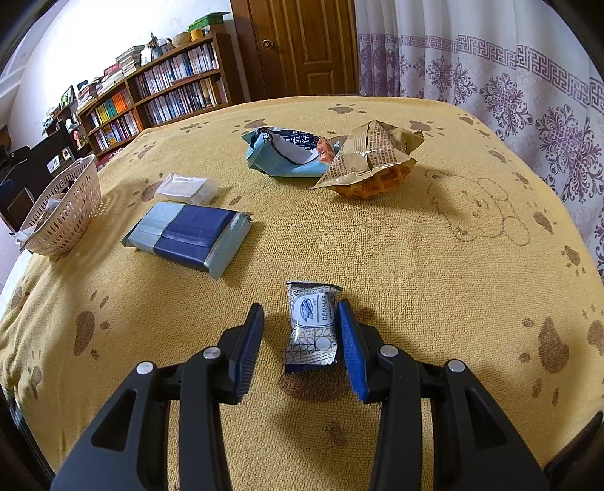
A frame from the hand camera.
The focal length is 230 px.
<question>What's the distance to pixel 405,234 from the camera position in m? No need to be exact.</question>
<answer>About 0.15 m from the camera.</answer>
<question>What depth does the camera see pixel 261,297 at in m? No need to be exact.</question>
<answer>Maybe 0.14 m.</answer>
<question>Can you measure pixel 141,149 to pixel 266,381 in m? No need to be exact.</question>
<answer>I get 0.48 m.</answer>
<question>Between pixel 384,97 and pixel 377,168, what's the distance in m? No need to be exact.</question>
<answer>0.34 m</answer>
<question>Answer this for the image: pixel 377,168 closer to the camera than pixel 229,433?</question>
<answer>nope</answer>
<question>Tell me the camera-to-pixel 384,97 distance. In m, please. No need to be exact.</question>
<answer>Somewhere near 0.36 m.</answer>
